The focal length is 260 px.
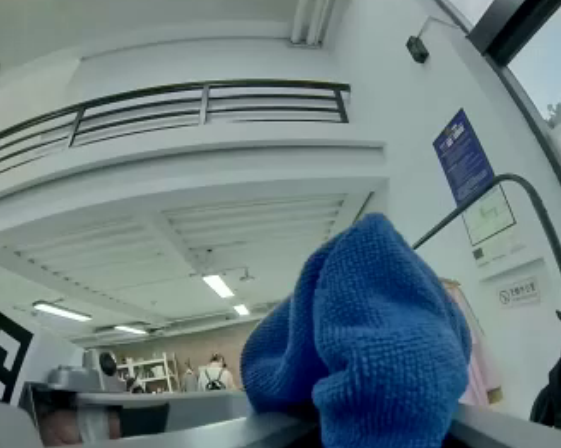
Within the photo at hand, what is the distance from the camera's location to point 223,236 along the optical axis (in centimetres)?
321.0

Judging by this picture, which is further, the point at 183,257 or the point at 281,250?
the point at 281,250

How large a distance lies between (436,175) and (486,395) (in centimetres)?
123.6

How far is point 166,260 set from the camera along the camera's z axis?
11.286ft

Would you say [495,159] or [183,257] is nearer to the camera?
[495,159]

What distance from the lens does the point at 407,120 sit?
161.4cm

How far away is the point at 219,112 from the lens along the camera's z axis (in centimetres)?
248.6

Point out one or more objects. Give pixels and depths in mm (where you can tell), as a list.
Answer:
- blue cloth [358, 385]
- pole [541, 207]: 391 mm

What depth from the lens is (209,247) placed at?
11.060 ft

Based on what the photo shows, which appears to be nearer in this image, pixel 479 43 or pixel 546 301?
pixel 546 301

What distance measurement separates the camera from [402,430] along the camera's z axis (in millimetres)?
48

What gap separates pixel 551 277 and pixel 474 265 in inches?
17.22

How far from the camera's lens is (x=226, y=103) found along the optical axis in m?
2.54

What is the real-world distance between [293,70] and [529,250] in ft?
10.17

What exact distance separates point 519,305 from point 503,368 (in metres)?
0.40

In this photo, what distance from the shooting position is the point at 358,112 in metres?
2.49

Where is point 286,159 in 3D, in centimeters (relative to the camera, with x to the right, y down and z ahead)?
(3.2, -47.0, 197.7)

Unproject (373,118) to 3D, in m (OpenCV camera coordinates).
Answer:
(0.757, -0.958, 2.169)
